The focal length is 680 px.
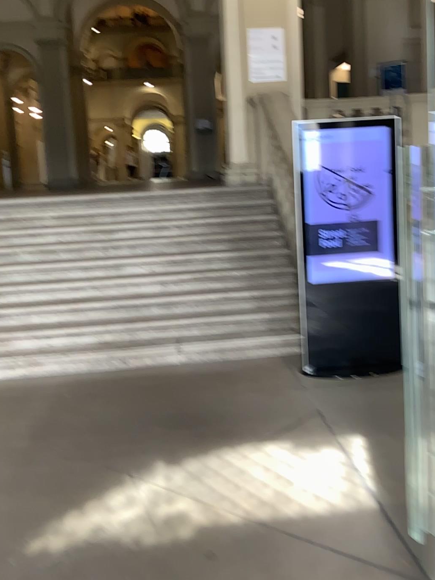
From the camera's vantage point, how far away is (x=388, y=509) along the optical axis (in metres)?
3.00

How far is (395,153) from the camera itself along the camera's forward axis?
4805 millimetres

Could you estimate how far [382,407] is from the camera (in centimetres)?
420

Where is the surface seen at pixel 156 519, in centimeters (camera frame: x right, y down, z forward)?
(-27, 100, 306)

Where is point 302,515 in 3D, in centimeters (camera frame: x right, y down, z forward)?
(37, 97, 300)

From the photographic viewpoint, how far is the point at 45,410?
4.54 meters

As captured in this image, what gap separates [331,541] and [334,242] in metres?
2.54

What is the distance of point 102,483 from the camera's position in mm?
3437

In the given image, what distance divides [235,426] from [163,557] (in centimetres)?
137

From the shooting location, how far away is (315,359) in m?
4.92

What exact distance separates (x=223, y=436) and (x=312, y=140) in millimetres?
2195

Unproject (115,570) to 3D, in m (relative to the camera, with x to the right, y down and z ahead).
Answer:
(-0.39, 1.07, 2.69)

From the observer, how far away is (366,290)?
4.86m

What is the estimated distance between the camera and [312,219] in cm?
490

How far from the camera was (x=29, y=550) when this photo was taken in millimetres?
2859
